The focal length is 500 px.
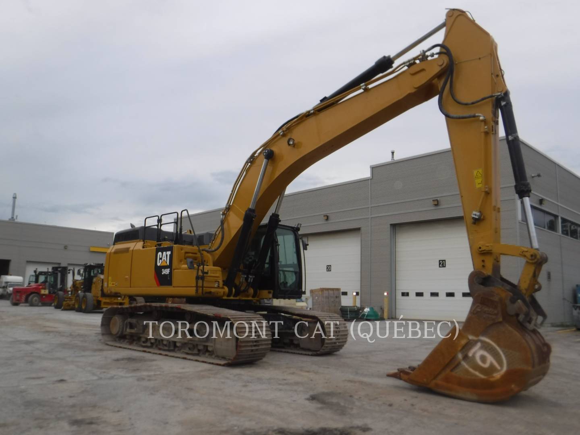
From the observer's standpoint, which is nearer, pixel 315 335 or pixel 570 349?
pixel 315 335

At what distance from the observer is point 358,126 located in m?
7.85

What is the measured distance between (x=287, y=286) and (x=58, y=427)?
225 inches

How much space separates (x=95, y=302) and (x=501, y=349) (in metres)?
21.7

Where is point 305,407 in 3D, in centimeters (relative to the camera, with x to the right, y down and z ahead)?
(17, 212, 560)

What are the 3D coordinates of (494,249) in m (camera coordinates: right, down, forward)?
(2.43, 0.38, 6.00)

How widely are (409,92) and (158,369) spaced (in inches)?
224

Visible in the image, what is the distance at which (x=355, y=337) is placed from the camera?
13.8 metres

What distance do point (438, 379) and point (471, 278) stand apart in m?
1.29

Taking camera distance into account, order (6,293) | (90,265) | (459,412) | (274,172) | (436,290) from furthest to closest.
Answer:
(6,293) > (90,265) > (436,290) > (274,172) > (459,412)

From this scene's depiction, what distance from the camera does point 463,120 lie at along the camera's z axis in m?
6.63

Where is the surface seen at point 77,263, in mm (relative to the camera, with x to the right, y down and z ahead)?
(-19984, 4300, 47312)

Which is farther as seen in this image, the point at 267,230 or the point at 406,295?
the point at 406,295

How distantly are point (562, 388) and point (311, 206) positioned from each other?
19.3 m

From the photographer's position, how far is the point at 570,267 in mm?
22578

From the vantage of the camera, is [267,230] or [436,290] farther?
[436,290]

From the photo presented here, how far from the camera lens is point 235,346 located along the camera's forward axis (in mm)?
8125

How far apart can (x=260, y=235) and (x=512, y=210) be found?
12.8 metres

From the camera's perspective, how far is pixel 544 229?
2062 cm

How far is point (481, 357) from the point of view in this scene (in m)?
5.68

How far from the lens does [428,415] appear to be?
531 centimetres

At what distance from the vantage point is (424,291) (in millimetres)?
21328

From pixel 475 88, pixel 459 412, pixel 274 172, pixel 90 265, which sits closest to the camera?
pixel 459 412
